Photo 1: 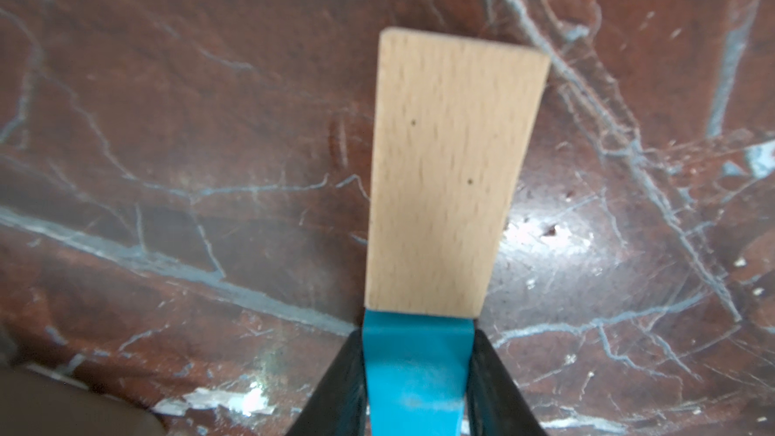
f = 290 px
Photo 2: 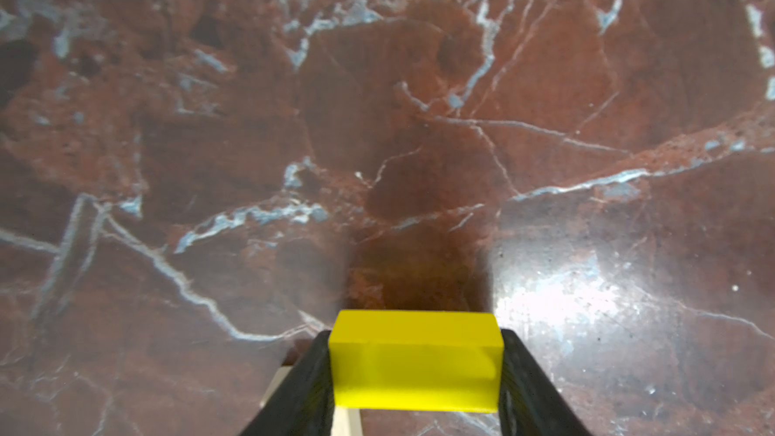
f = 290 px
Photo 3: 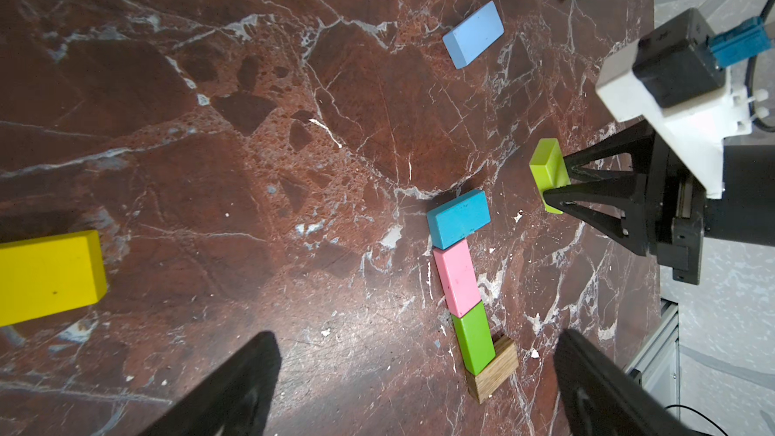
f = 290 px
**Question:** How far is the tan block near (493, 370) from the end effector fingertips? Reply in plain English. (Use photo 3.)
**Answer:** 24.2 cm in a straight line.

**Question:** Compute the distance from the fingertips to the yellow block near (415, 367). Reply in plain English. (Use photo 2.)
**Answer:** Around 1.1 cm to the yellow block near (415, 367).

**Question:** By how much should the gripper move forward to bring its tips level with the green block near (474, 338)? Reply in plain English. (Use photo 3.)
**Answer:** I'd say 11.7 cm.

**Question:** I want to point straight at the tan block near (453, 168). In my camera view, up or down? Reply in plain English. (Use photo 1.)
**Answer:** Up, as the camera sees it.

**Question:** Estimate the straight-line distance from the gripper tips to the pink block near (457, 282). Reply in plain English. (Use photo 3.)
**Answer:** It's 16.9 cm.

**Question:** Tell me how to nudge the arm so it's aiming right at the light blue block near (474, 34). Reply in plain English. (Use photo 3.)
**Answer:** Correction is 5.0 cm to the right and 7.8 cm up.

